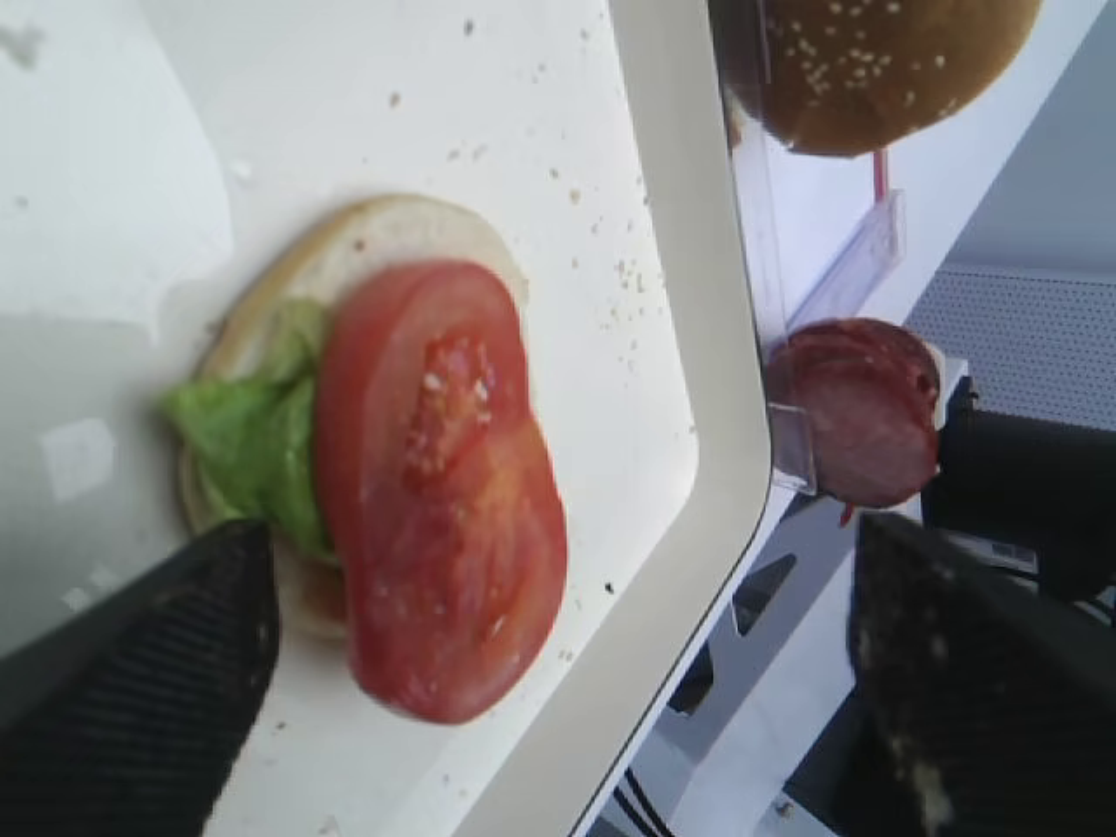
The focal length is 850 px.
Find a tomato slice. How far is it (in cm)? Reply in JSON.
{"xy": [440, 501], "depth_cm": 15.7}
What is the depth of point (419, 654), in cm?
15.5
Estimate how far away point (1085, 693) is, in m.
0.071
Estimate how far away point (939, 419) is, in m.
0.316
